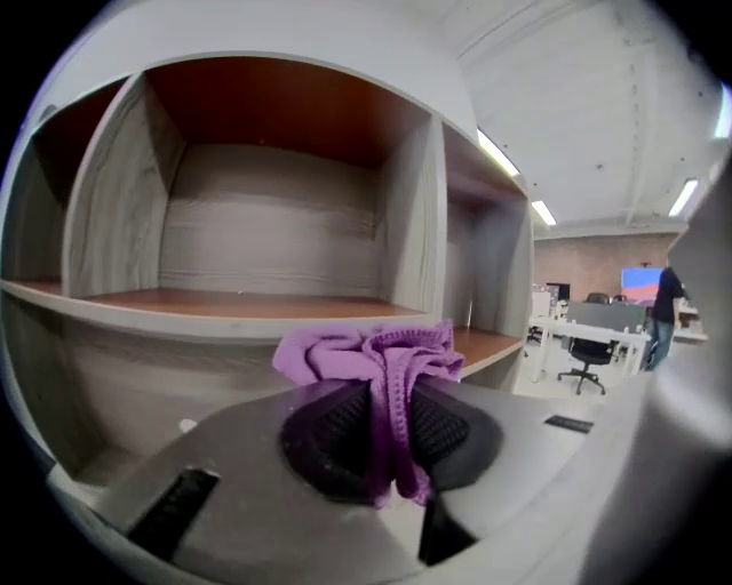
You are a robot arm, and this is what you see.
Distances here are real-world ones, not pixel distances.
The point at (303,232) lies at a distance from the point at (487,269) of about 14.0 in.
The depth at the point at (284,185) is 7.4 in.
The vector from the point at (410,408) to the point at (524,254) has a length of 13.1 in.
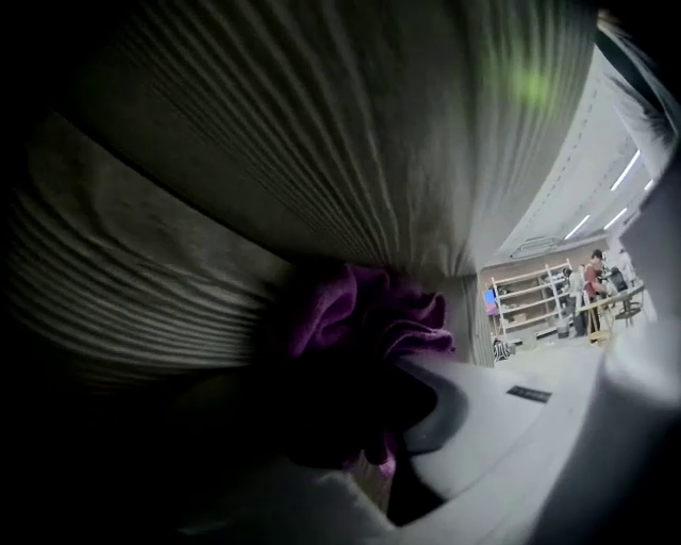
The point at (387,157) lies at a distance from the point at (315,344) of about 3.7 in.
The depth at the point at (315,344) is 3.5 in.
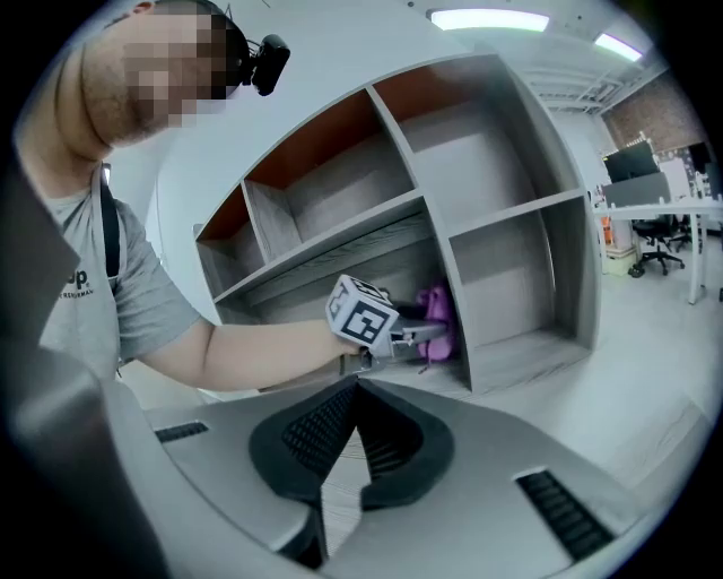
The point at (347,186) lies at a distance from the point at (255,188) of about 8.1 in.
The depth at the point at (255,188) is 12.2 in.
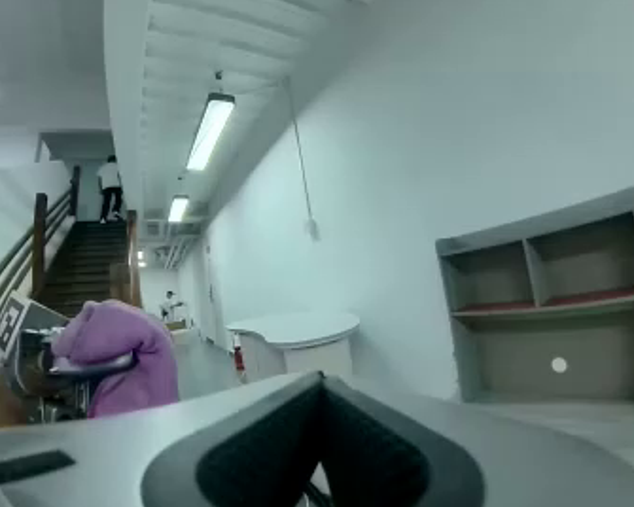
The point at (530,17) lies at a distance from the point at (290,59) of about 68.3 in.
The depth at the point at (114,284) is 78.3 in.
